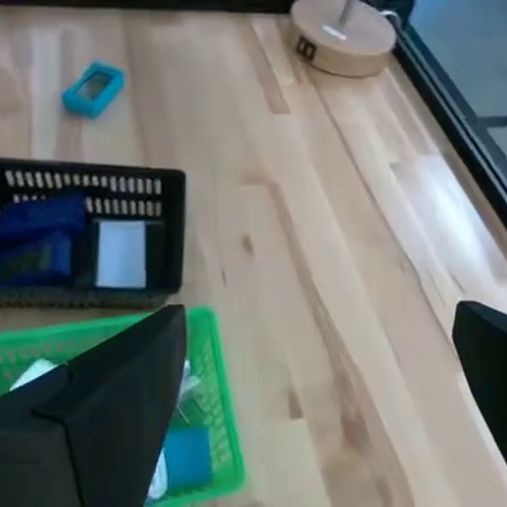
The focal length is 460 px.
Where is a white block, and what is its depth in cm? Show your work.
Location: (123, 254)
Edge pixels: (97, 254), (145, 254)
Apparent span = 145 − 97 = 48 px
True span ≈ 3.6 cm
Distance from the camera = focal length × true span / apparent span = 460 × 3.6 / 48 = 34.5 cm
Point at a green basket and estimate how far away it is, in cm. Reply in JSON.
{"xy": [7, 361], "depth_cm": 28.3}
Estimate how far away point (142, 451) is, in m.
0.081
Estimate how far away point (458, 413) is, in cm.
35.9
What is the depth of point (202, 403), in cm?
29.6
